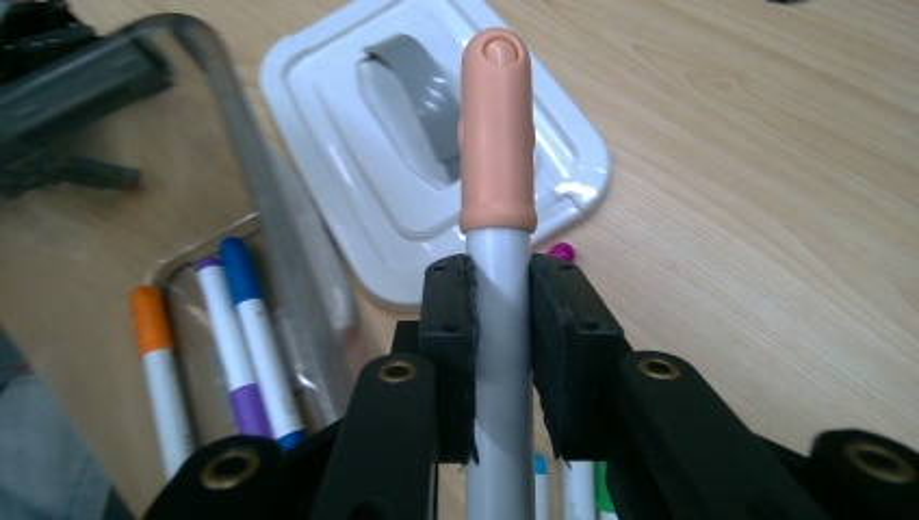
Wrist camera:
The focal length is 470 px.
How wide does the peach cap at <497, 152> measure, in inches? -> 0.6 inches.
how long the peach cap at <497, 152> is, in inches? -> 1.6 inches.
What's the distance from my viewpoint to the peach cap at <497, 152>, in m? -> 0.095 meters.
